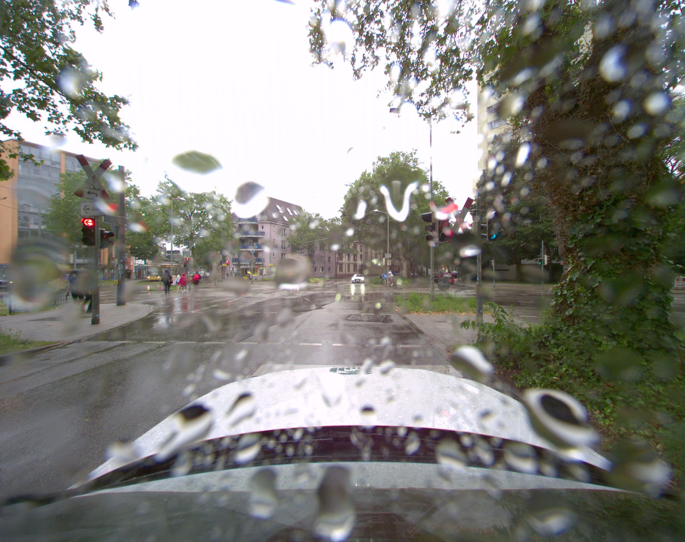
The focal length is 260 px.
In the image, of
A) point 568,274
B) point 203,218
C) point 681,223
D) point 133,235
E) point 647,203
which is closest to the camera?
point 133,235

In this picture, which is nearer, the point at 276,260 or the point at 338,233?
the point at 276,260

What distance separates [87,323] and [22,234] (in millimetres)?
58140

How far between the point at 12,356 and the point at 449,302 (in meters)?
11.9

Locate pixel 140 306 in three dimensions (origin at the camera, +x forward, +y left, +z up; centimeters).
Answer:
(1164, 938, -166)

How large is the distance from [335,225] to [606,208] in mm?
47474

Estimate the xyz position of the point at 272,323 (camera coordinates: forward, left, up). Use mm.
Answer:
(7411, 2178, -1543)

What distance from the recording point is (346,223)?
34.7 m

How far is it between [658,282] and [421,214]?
27.8 metres

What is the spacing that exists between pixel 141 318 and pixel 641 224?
3562 cm

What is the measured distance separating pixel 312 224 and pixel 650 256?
1890 inches

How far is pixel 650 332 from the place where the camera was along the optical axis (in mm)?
6545

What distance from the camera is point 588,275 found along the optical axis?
35.6m

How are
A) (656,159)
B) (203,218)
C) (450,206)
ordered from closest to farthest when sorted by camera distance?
(656,159)
(450,206)
(203,218)

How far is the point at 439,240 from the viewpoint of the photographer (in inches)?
274

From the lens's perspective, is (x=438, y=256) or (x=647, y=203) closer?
(x=438, y=256)

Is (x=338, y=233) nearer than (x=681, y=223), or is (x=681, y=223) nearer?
(x=681, y=223)

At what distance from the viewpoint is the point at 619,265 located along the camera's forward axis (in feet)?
110

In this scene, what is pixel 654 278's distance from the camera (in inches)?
842

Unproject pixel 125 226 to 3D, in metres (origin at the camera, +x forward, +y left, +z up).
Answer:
(8.09, 7.01, 1.34)

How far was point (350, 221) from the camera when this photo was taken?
3518 cm

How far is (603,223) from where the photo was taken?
23.1 meters

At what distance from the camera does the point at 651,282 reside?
2144 cm
